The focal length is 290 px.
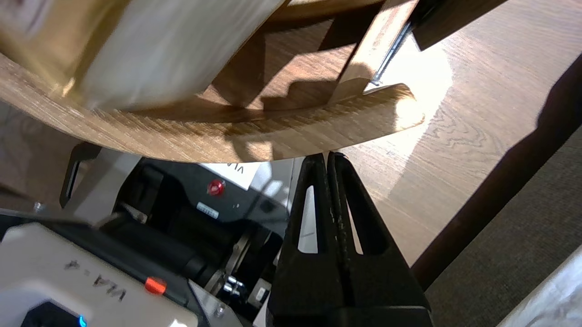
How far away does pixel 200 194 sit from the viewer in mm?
614

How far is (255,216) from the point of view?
588mm
